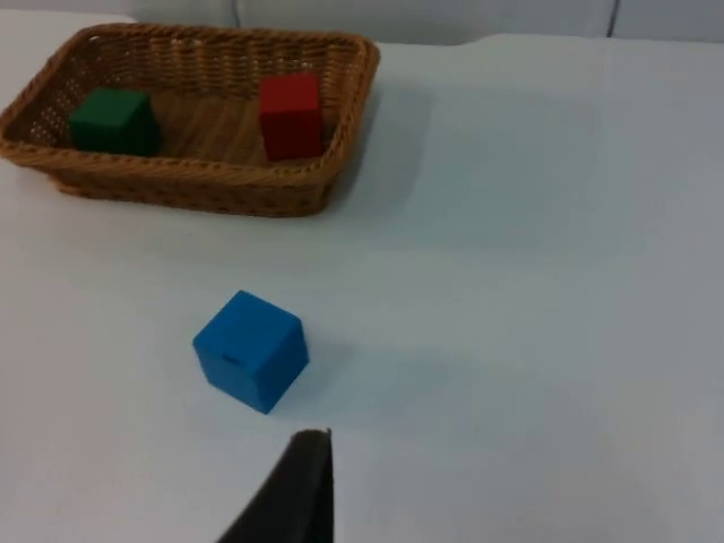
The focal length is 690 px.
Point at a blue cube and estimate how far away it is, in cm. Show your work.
Pixel: (250, 347)
Edges: (213, 318), (293, 381)
Size in pixels = sqrt((293 - 213)^2 + (381 - 318)^2) = 102 px
Real size: about 6.6 cm
Distance from the camera = focal length * real size / size in pixels = 690 * 6.6 / 102 = 44.6 cm
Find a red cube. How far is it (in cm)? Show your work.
Pixel: (290, 112)
Edges: (286, 75), (294, 157)
Size in pixels = sqrt((294 - 286)^2 + (157 - 75)^2) = 82 px
Real size: about 6.7 cm
Distance from the camera = focal length * real size / size in pixels = 690 * 6.7 / 82 = 56.4 cm
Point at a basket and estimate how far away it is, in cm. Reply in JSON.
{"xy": [199, 72], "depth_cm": 64.9}
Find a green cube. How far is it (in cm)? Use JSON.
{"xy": [114, 121], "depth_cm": 55.5}
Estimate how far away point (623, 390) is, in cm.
43.9
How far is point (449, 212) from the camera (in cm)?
55.3
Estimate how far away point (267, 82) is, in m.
0.576
